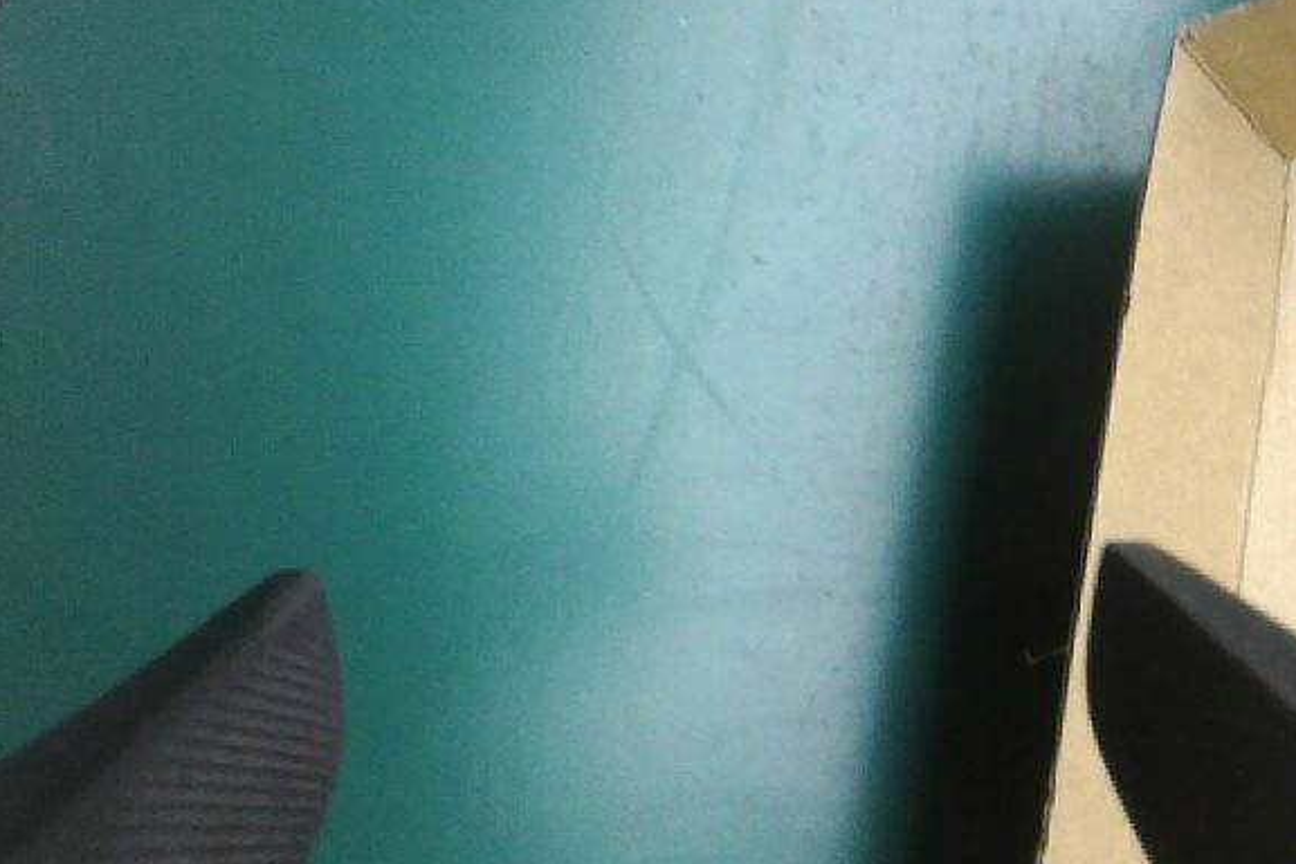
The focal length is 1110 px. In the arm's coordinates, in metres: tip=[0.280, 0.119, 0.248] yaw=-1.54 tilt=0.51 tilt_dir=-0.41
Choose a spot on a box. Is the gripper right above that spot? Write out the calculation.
Box: at (1265, 434)
Going straight down, the gripper lands at: (549, 530)
Offset right in the picture ≈ 0.223 m
Offset up in the picture ≈ 0.021 m
Picture right, in the arm's axes = (cos(yaw), sin(yaw)) = (cos(-1.54), sin(-1.54)) = (0.031, -1.000)
Picture up, in the arm's axes = (-sin(yaw), cos(yaw)) = (1.000, 0.031)
Move = offset right · picture right + offset up · picture up = 0.223 · (0.031, -1.000) + 0.021 · (1.000, 0.031) = (0.028, -0.222) m
Target = tip + move = (0.280, 0.119) + (0.028, -0.222) = (0.308, -0.103) m
Length of the move = √(0.028² + (-0.222)²) = 0.224 m
Lined up (within 0.02 m)? 0.224 ≥ 0.02, so no
